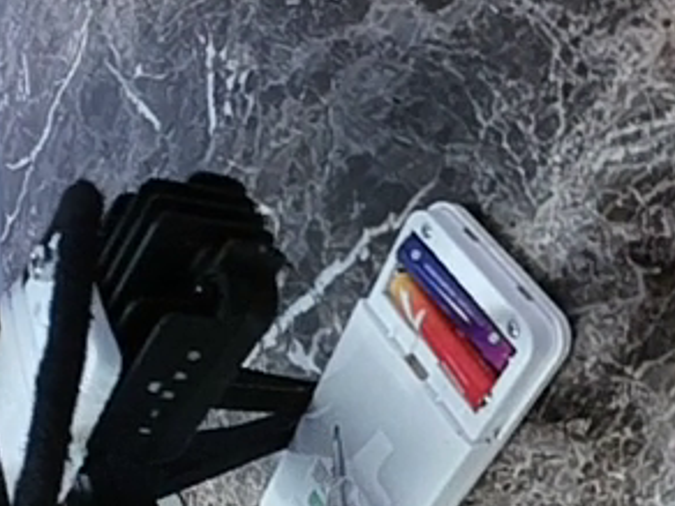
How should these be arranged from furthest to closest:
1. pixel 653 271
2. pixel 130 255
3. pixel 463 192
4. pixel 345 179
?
pixel 345 179 → pixel 463 192 → pixel 653 271 → pixel 130 255

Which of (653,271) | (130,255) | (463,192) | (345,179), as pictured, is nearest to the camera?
(130,255)

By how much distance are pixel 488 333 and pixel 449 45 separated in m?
0.079

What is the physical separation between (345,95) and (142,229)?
0.418 feet

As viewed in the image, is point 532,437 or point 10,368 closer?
point 10,368

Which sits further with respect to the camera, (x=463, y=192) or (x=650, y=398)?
(x=463, y=192)

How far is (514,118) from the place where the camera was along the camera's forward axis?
0.622ft

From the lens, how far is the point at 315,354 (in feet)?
0.863

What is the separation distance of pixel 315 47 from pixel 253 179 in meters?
0.059

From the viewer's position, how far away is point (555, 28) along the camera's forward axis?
0.177m

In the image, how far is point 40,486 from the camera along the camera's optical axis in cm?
10.0

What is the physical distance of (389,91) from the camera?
0.228m

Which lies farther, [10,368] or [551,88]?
[551,88]

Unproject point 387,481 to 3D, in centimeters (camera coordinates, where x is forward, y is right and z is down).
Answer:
(20.9, 1.4, 6.2)

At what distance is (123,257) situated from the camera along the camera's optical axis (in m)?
0.132

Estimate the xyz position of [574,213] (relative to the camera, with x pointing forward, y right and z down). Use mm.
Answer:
(176, 54, -9)

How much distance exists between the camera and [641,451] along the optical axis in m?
0.162

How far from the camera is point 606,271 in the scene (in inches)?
6.68

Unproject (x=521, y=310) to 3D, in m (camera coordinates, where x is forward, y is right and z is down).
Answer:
(0.175, 0.042, 0.013)

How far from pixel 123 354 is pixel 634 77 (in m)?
0.119

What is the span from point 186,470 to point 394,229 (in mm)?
97

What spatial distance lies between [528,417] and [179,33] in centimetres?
23.7

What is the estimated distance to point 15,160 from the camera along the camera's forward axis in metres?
0.599
